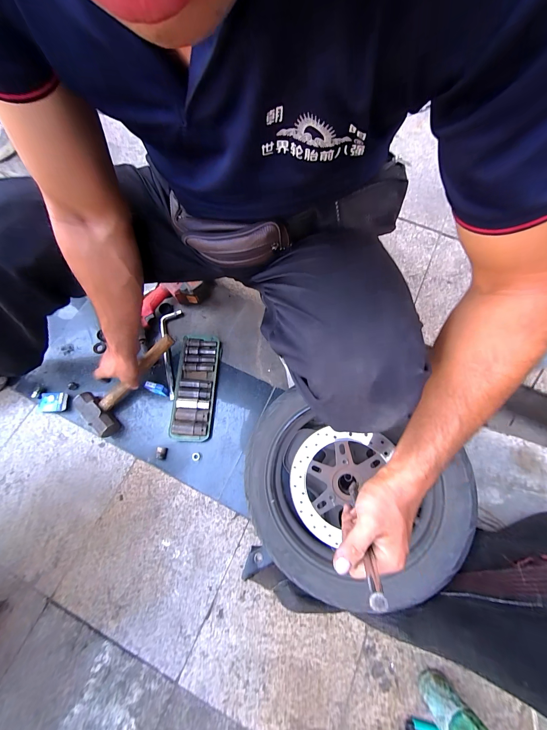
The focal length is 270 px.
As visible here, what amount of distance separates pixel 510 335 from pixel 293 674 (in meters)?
0.696

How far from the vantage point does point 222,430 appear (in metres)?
0.666

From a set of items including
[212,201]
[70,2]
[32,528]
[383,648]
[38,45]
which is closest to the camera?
[70,2]

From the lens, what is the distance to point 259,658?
521 mm

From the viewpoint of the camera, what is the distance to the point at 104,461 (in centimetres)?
63.6

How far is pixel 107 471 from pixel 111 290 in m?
0.440

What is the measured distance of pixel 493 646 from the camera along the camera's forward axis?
313mm

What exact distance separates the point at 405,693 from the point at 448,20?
0.888 meters

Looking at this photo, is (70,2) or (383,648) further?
(383,648)

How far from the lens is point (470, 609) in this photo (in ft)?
1.244

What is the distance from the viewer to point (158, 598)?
549 millimetres

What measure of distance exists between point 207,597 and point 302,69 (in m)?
0.778

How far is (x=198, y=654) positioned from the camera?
52.0 cm

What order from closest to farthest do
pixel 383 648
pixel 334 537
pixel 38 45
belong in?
pixel 38 45 → pixel 334 537 → pixel 383 648

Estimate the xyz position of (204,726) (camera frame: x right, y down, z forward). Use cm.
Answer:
(-12.5, 65.3, 48.7)

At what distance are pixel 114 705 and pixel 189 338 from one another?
0.733 meters

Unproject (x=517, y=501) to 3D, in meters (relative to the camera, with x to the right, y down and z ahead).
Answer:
(0.485, 0.271, 0.534)

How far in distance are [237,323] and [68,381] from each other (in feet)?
1.527

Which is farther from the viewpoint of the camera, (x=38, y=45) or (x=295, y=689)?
(x=295, y=689)

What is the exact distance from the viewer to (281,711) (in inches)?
19.53

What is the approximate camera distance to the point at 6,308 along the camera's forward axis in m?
0.453

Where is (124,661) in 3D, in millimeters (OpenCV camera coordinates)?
(-284, 564, 514)

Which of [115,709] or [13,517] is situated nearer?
[115,709]
